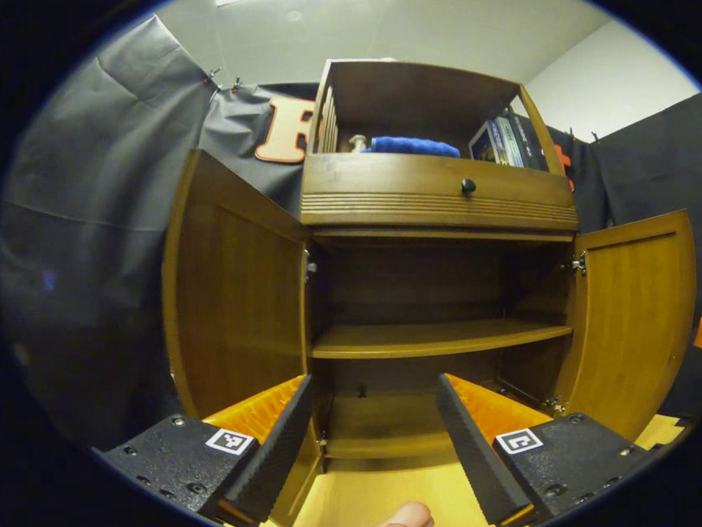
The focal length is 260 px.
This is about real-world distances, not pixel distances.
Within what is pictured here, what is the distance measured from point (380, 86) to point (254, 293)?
0.694m

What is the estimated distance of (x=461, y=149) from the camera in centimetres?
72.4

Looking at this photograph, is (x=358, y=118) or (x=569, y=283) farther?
(x=358, y=118)

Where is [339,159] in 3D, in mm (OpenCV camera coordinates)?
(-22, -195, 397)

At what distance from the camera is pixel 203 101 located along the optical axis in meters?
0.589

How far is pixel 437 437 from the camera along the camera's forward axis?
1.471ft

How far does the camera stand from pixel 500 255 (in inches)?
24.82

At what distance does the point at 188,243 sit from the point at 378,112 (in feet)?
2.544

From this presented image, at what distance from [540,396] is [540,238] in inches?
17.86

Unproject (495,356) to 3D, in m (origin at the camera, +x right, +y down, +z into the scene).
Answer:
(0.455, 0.344, 0.684)

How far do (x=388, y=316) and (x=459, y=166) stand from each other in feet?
1.571

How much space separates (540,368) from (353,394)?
54.7 cm

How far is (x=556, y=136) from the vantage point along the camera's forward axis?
2.423ft

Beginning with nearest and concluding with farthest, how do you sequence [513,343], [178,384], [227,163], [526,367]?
[178,384] < [513,343] < [526,367] < [227,163]

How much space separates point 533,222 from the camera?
358 mm

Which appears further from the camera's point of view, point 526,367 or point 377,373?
point 377,373

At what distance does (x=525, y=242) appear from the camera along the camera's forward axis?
397 millimetres

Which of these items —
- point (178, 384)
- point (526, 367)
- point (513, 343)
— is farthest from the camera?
point (526, 367)

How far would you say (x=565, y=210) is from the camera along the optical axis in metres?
0.358

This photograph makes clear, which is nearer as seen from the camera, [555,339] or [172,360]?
[172,360]

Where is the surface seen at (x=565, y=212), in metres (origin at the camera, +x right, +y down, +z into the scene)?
(0.403, -0.110, 0.358)

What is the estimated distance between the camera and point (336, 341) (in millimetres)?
450

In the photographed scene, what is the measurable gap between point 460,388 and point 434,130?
89.2cm
